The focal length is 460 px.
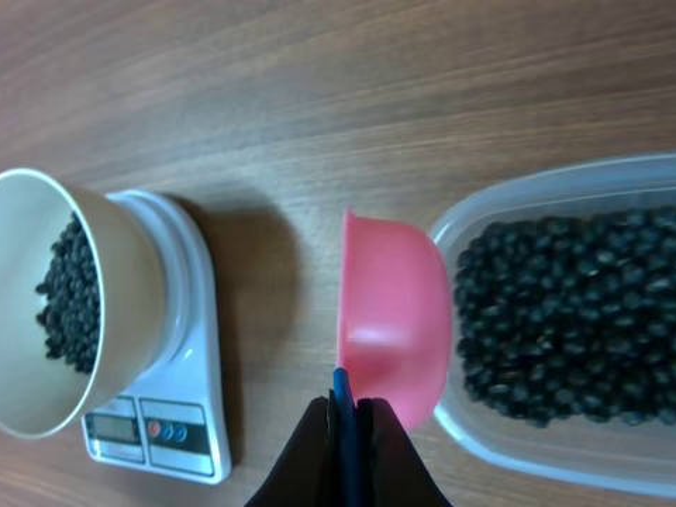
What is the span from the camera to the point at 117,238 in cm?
27.8

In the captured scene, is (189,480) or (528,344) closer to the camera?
(528,344)

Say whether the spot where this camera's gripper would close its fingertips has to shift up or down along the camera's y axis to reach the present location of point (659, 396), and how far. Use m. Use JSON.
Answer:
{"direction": "down", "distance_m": 0.026}

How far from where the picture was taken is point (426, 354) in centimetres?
12.7

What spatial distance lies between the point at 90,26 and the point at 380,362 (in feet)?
1.435

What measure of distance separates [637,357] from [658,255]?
4.6 cm

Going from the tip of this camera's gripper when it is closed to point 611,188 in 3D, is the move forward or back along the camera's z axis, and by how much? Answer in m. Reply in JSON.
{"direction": "forward", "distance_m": 0.070}

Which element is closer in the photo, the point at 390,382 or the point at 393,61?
the point at 390,382

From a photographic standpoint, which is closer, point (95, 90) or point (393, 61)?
point (393, 61)

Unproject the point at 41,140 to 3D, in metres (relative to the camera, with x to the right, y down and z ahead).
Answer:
(-0.287, -0.110, 0.448)

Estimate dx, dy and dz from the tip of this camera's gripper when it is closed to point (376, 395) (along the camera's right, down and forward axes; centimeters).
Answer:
(0.8, 0.3, 2.5)

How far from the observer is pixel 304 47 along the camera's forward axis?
307 millimetres

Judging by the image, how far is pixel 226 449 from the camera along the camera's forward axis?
0.331 metres

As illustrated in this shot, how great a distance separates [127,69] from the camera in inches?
15.32

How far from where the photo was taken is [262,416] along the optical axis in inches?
12.91

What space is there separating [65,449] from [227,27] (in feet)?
1.334

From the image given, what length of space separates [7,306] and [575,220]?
390mm

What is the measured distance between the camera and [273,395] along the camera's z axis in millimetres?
323

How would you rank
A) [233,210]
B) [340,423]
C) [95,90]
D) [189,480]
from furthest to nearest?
1. [95,90]
2. [189,480]
3. [233,210]
4. [340,423]

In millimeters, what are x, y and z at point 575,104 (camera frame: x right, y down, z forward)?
(123, -77, 231)

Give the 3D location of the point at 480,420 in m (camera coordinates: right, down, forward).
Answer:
(0.062, 0.072, 0.196)

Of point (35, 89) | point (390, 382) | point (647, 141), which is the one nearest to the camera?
point (390, 382)

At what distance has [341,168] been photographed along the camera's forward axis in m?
0.296

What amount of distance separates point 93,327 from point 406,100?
26.0cm

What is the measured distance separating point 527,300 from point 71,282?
30.5cm

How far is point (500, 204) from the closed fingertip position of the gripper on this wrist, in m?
0.123

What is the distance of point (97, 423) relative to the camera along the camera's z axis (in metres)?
0.383
